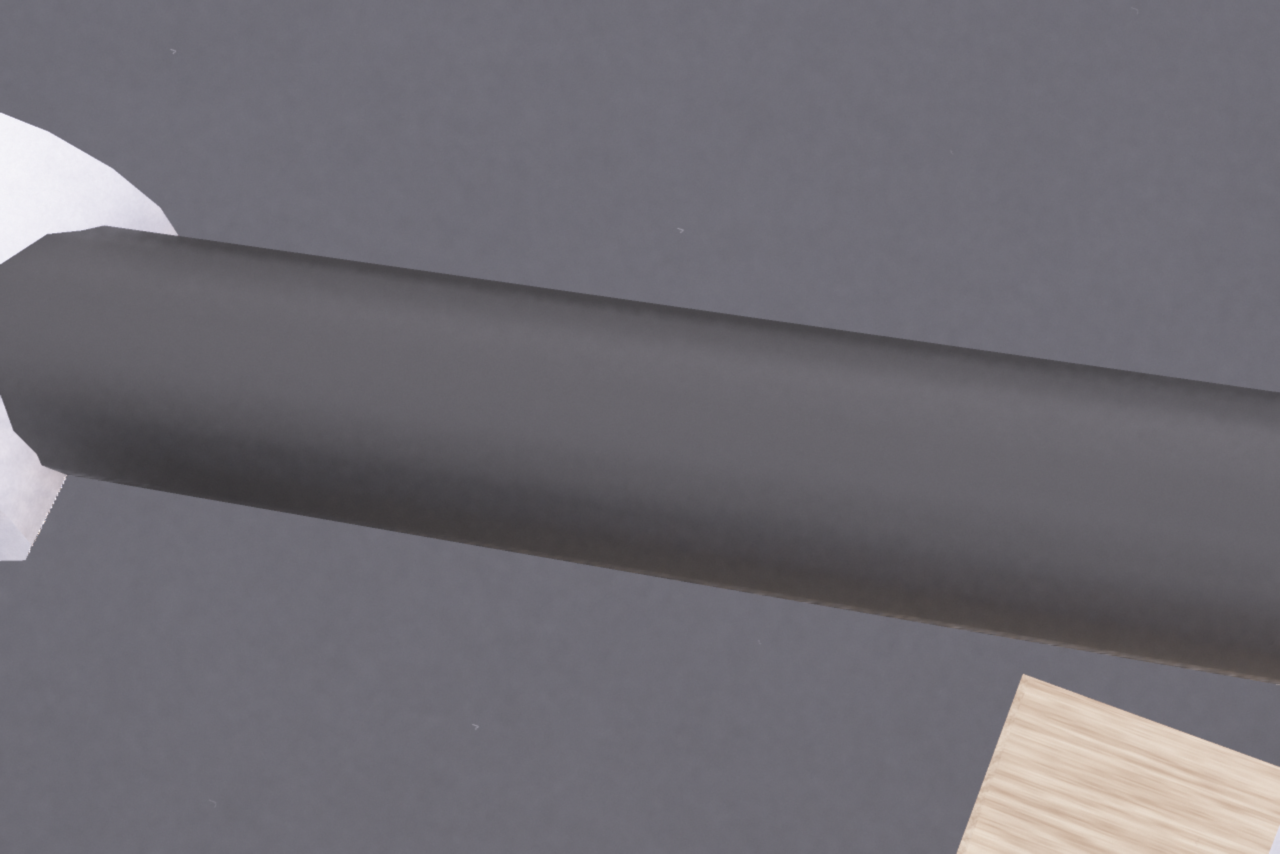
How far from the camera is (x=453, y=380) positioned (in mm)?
704

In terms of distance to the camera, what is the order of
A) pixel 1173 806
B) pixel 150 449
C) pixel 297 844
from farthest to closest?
pixel 297 844 → pixel 1173 806 → pixel 150 449

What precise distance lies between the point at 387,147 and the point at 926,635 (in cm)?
29.2

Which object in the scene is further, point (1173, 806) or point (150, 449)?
point (1173, 806)

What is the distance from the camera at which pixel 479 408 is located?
701mm

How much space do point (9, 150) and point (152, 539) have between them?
2.997 feet

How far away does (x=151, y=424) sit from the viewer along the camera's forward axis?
73.2cm

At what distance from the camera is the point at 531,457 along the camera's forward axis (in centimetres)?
69.8

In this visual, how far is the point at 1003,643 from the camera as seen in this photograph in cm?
164.3

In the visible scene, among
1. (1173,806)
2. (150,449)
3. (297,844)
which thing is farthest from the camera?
(297,844)

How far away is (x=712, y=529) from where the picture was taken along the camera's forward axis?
27.03 inches

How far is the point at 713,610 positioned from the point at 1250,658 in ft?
3.273

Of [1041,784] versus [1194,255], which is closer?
[1041,784]

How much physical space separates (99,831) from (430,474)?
36.94 inches

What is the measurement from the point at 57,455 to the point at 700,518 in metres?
0.127

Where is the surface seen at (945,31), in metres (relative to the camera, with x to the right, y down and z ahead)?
(0.123, -0.159, 1.731)

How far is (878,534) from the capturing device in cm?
67.2

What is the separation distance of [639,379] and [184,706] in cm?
96.7

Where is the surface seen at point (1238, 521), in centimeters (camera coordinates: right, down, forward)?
(8.9, 1.4, 64.5)

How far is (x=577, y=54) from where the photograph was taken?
1.729 m

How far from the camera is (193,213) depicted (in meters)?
1.706

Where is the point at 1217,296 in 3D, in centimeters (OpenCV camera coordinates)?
(22.6, -5.1, 169.1)
